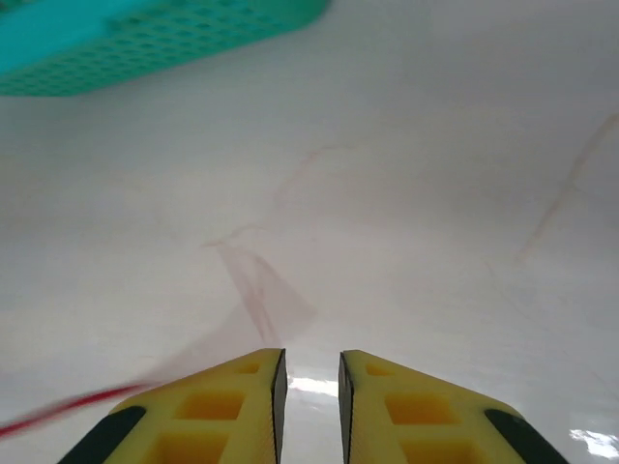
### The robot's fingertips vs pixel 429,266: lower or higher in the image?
In the image, the robot's fingertips appear lower than pixel 429,266.

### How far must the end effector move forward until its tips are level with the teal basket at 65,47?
Around 5.3 centimetres to go.

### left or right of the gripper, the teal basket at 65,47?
Pretty sure it's left.

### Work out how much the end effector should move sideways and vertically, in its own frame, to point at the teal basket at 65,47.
You'd move 7.3 centimetres left and 7.1 centimetres up.

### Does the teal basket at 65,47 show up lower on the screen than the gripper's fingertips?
No.

